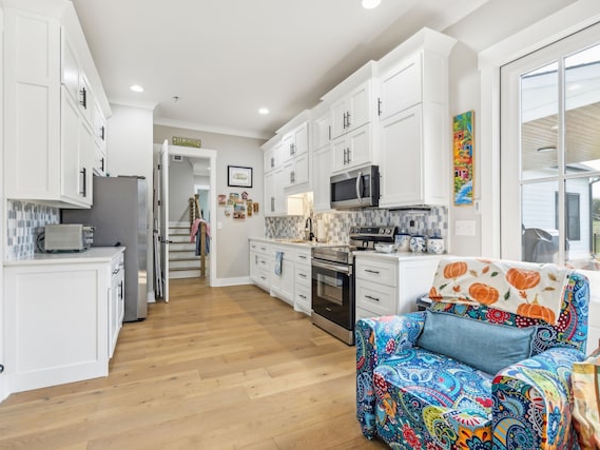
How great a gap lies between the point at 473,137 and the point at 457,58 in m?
0.71

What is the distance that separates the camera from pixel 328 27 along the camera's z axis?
2.75 metres

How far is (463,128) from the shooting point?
257 cm

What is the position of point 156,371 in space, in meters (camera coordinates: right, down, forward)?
(-1.09, 1.11, 2.31)

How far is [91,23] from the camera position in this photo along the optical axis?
263 cm

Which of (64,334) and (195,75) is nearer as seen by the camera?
(64,334)

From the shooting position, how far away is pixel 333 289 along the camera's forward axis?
3.10 meters

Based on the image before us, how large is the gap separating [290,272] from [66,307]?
2.49m

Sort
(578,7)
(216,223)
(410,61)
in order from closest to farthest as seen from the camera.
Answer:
(578,7)
(410,61)
(216,223)

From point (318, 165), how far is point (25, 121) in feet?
9.47

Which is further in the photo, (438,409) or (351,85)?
(351,85)

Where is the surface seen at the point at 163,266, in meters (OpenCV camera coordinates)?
(-1.93, 0.58, 4.31)

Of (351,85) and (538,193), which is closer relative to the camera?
(538,193)

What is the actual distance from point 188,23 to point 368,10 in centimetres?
153

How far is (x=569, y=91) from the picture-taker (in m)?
2.02

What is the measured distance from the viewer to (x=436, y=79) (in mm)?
2641

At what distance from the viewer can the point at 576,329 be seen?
140cm

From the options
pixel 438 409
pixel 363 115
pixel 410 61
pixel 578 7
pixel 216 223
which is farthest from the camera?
pixel 216 223

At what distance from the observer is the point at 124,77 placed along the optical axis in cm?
357

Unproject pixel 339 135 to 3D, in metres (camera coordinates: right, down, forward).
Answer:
(0.43, -1.01, 3.51)

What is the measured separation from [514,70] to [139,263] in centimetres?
393

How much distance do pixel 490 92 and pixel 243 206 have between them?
4.18 m

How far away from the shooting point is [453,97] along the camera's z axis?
266 cm
